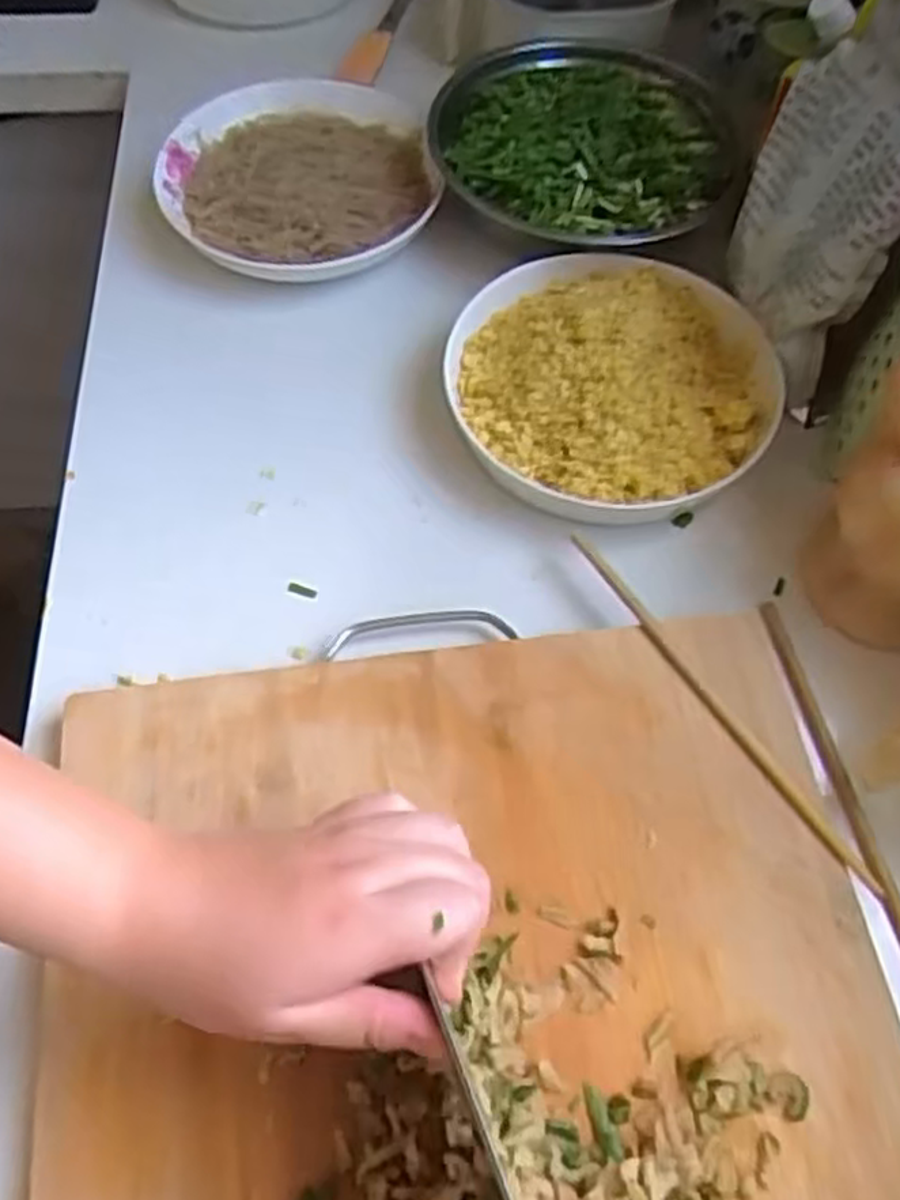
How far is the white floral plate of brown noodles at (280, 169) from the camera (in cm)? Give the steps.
Edge pixels: (153, 188), (441, 188)
Real span ≈ 20.4 cm
Span in the image = 441 − 153 = 288 px
Focal length ≈ 940 px
Depth = focal length × real span ÷ span in the image = 940 × 20.4 ÷ 288 = 66.6 cm
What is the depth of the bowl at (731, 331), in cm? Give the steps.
Edge pixels: (443, 390), (784, 390)
Real span ≈ 20.6 cm
Span in the image = 784 − 443 = 341 px
Depth = focal length × real span ÷ span in the image = 940 × 20.6 ÷ 341 = 56.8 cm
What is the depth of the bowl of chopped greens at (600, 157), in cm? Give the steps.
Edge pixels: (428, 112), (733, 173)
Real span ≈ 21.4 cm
Span in the image = √((733 − 428)² + (173 − 112)²) = 311 px
Depth = focal length × real span ÷ span in the image = 940 × 21.4 ÷ 311 = 64.7 cm
